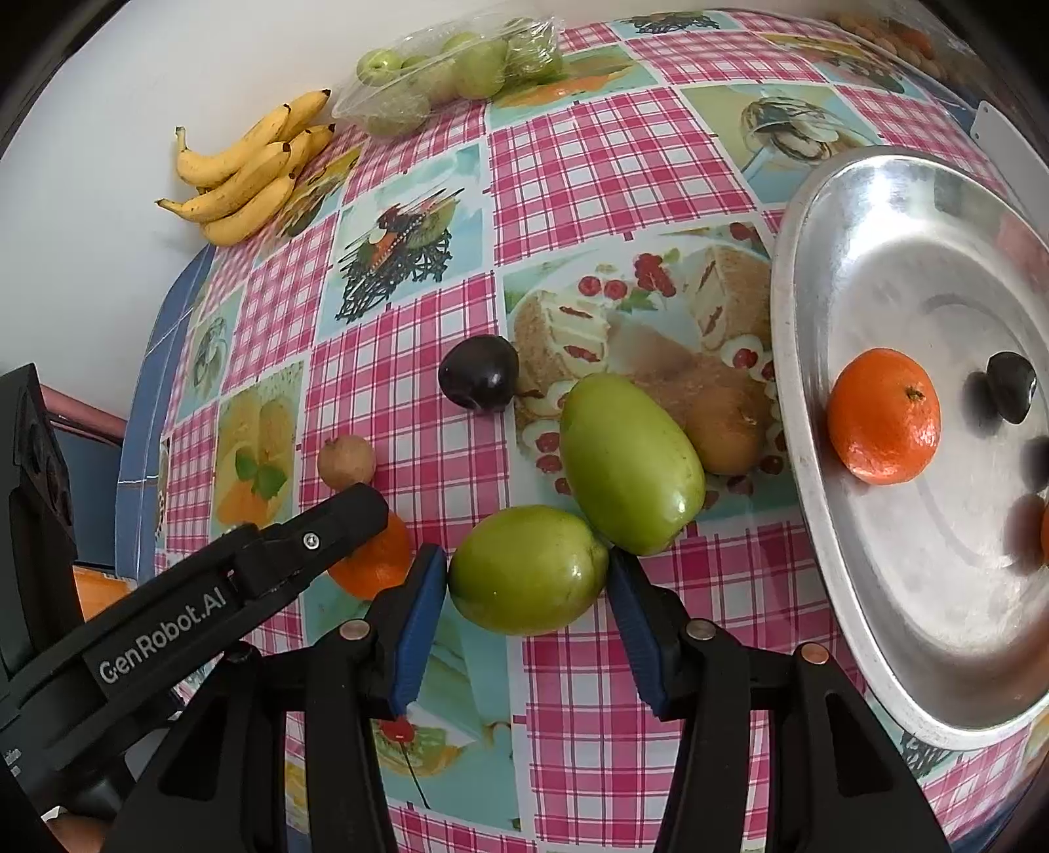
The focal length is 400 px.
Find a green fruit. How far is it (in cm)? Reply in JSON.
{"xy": [631, 466], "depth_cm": 10.0}
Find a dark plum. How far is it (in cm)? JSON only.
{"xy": [478, 368], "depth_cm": 13.7}
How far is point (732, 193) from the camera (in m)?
0.135
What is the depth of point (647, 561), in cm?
12.3
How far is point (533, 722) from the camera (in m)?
0.122
